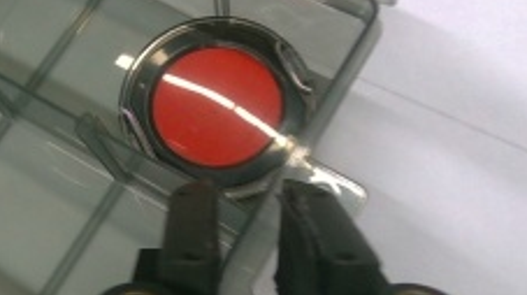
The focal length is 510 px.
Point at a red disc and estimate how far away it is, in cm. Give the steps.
Pixel: (217, 105)
Opposite edges: (152, 108), (282, 108)
Span in pixels = 282 − 152 = 130 px
Physical span ≈ 4.0 cm
Distance from the camera = focal length × physical span / span in pixels = 510 × 4.0 / 130 = 15.7 cm
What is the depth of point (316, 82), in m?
0.160
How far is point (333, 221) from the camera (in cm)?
8.8
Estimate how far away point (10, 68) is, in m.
0.179
